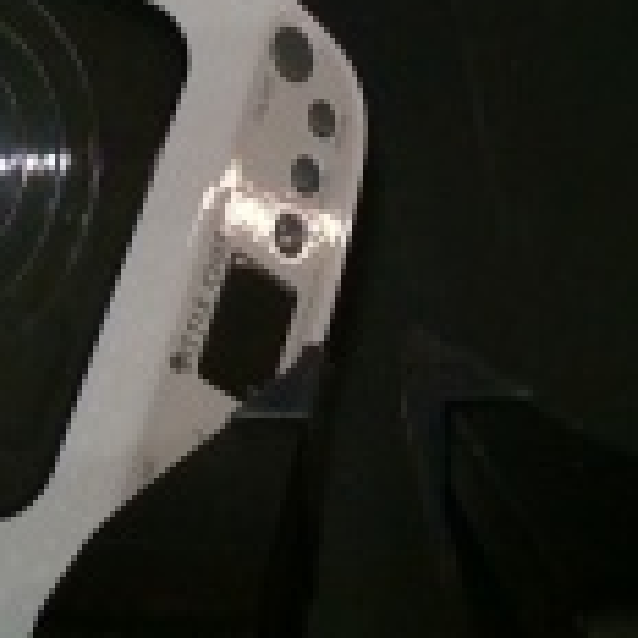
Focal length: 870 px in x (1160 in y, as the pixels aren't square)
- the surface at [30, 222] distance from lens: 20.8 centimetres
- direct distance the surface at [354, 299]–the surface at [2, 222]: 9.2 centimetres
- camera range to the surface at [492, 283]: 24.2 centimetres
- depth at the surface at [332, 184]: 22.2 centimetres
- the surface at [156, 349] camera depth: 20.1 centimetres
- the surface at [2, 222] z distance from camera: 20.7 centimetres
- range to the surface at [151, 211]: 20.7 centimetres
- the surface at [354, 299] camera distance: 23.6 centimetres
